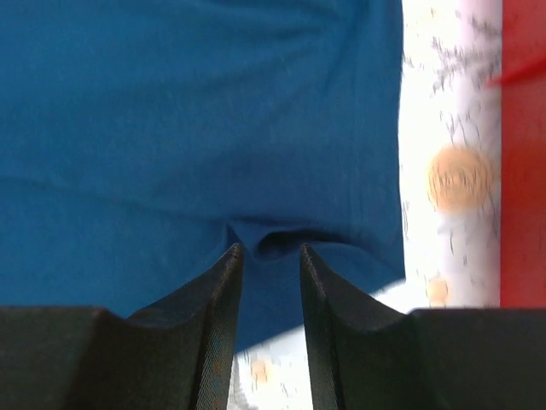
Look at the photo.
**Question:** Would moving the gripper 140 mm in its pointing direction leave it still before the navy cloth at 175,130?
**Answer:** no

